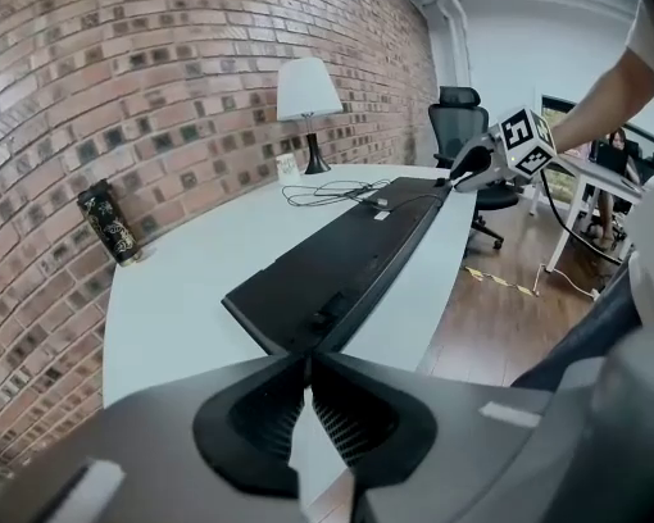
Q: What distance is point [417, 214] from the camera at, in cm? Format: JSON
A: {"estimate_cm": 25.0}
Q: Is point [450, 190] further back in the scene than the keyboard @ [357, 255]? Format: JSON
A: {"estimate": true}
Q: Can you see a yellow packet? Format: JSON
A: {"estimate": false}
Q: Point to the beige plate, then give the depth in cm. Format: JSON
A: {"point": null, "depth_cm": null}
